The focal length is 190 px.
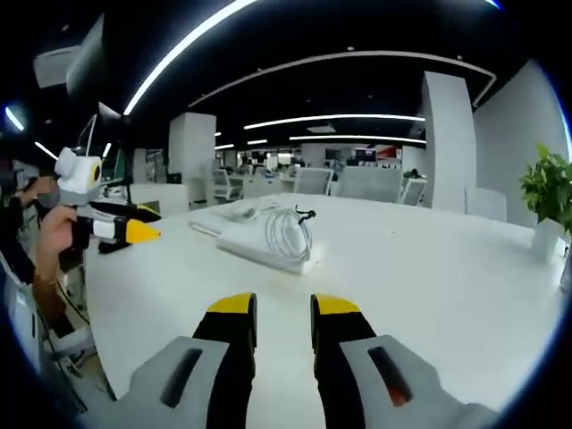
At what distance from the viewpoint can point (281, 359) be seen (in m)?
0.13

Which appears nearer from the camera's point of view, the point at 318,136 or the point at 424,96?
the point at 424,96

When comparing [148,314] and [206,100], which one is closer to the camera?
[148,314]

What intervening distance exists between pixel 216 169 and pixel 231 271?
363.8 cm

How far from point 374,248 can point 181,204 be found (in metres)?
2.07

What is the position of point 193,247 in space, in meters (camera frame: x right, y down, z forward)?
(-0.196, 0.071, 0.365)

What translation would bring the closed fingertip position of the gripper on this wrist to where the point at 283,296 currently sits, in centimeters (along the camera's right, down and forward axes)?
(-1.4, 5.2, 10.1)

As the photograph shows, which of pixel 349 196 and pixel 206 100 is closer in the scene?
pixel 349 196

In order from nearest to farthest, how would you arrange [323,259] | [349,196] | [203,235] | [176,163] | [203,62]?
[323,259], [203,235], [349,196], [203,62], [176,163]

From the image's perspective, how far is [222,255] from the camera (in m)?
0.34

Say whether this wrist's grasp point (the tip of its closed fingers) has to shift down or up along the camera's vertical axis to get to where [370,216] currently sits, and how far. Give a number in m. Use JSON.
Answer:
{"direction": "up", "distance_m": 0.044}

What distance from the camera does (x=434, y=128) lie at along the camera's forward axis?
166.9cm

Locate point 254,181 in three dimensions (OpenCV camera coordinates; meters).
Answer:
(-0.498, -0.509, 2.958)

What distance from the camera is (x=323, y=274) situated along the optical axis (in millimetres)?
280

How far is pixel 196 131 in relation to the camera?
4087 millimetres

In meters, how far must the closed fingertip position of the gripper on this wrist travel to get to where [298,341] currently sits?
0.07

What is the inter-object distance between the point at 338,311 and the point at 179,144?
5.11 m

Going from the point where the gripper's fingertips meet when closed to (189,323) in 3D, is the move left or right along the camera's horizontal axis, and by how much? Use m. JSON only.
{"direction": "left", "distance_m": 0.116}

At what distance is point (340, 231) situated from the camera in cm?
48.7

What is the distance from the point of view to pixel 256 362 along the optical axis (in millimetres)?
126

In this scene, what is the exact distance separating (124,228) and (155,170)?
5.50 meters

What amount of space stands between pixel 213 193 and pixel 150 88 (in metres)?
2.56

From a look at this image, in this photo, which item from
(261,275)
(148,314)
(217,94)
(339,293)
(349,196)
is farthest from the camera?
(217,94)

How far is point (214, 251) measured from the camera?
350 millimetres

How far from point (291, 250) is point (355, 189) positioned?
103.8 centimetres

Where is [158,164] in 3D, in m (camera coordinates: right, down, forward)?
(-3.565, -1.399, 4.313)

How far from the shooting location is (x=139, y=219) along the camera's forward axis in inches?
9.35
